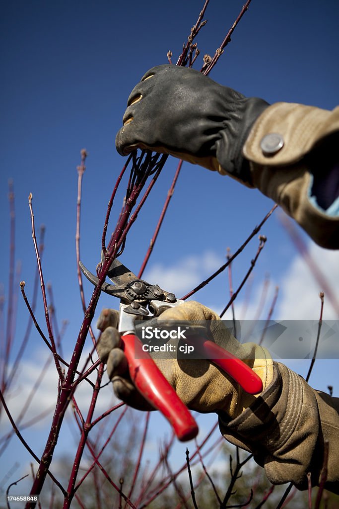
The bare twig near column 42, row 291 has a depth from the camera of 72.0 centimeters.
From where the picture was taken, the red shear handle near column 158, row 388 is about 50.2 centimeters away.
From where the picture was taken, the surface at column 269, row 164 is about 51.3 centimeters away.
The z-distance from the camera to the tan leather glove near column 187, row 371 is 59.8 centimeters.
